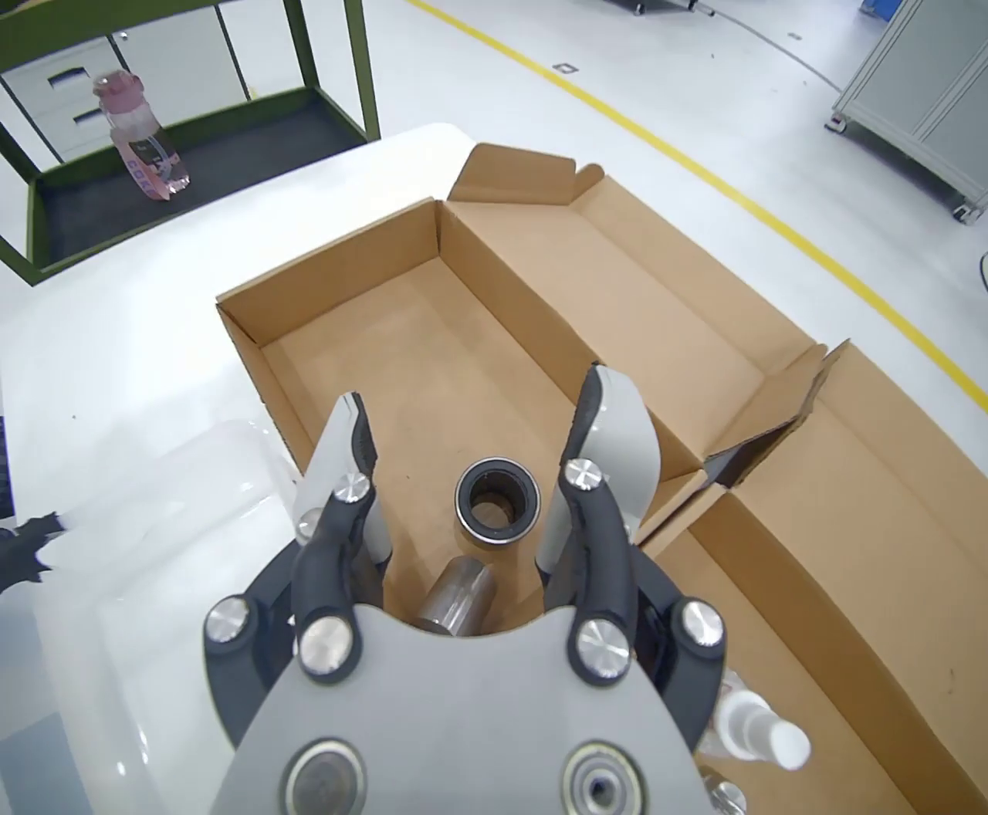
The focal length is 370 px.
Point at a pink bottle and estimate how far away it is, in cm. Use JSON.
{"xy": [143, 147], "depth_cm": 64.1}
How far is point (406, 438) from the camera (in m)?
0.304
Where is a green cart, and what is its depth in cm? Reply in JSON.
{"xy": [193, 162], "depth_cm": 76.0}
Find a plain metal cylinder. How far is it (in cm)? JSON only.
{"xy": [458, 591], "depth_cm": 22.2}
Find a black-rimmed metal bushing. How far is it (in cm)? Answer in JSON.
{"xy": [495, 502], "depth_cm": 27.0}
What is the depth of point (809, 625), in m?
0.218
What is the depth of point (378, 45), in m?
1.979
